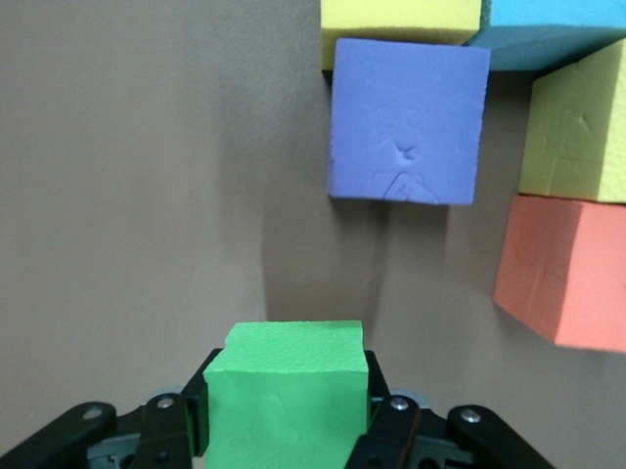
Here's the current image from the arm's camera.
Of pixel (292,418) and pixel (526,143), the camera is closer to pixel (292,418).
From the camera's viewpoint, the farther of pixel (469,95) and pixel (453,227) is pixel (453,227).
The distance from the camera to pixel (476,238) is 215 mm.
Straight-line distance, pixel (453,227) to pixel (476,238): 15 mm.
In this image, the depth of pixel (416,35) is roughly 147 mm.
